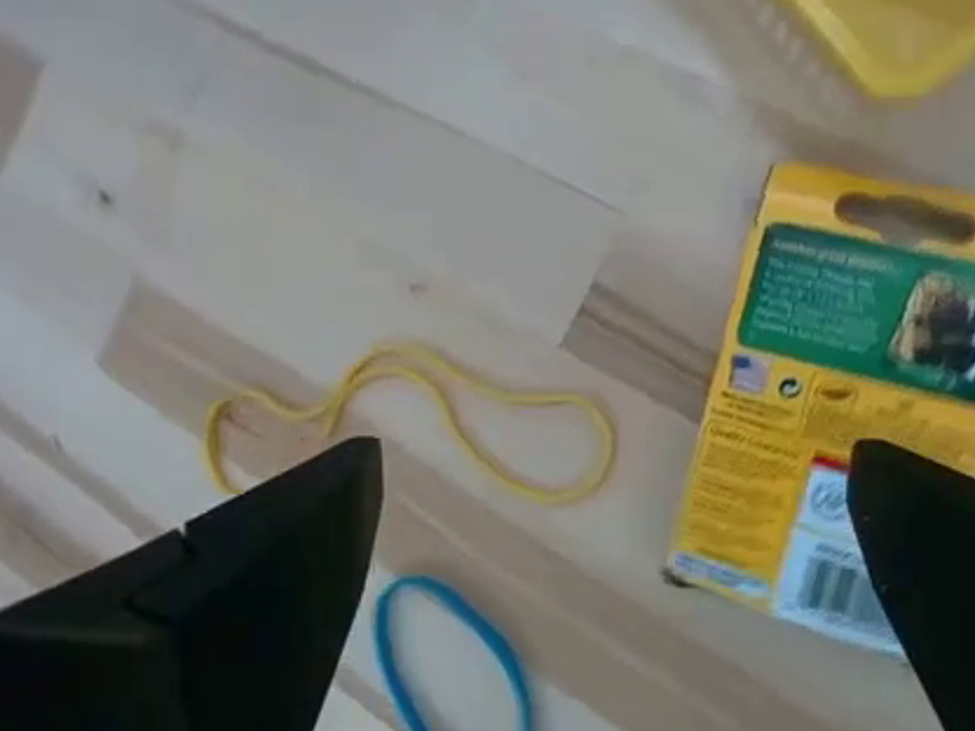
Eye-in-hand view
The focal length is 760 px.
Q1. For alignment with the yellow printed card packet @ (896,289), how should the TCP move sideways and vertically in the tool frame? Answer in a sentence.
A1. Centering the claw on the yellow printed card packet means moving it 7.5 centimetres to the right and 0.2 centimetres up.

Q2. How far forward is the yellow printed card packet, measured from the fingertips along where the gripper points? Answer in a sentence.
A2. Along the gripper's pointing direction, the yellow printed card packet lies ahead of the fingertips by 8.1 centimetres.

